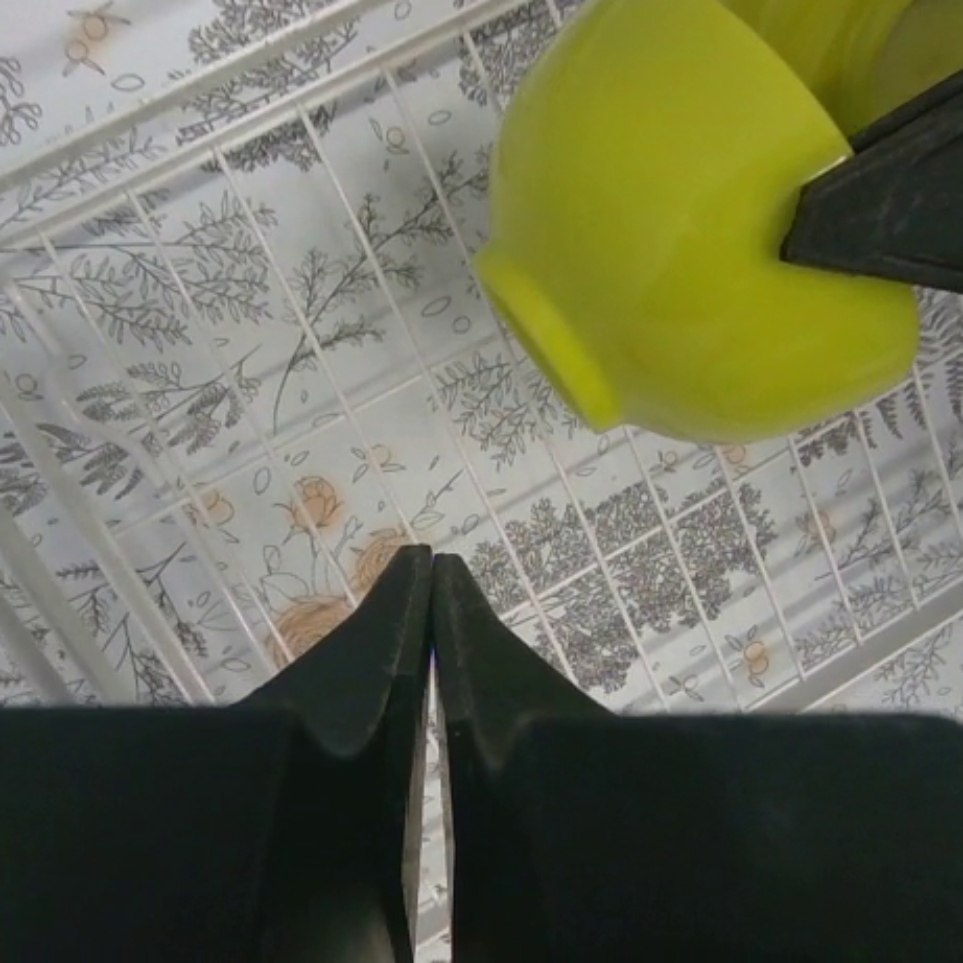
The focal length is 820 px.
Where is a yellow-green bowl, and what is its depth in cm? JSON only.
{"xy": [661, 143], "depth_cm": 14.7}
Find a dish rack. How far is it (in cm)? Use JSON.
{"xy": [786, 633], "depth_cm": 35.2}
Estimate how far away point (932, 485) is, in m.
0.355
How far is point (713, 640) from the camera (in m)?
0.346
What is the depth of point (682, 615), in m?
0.341
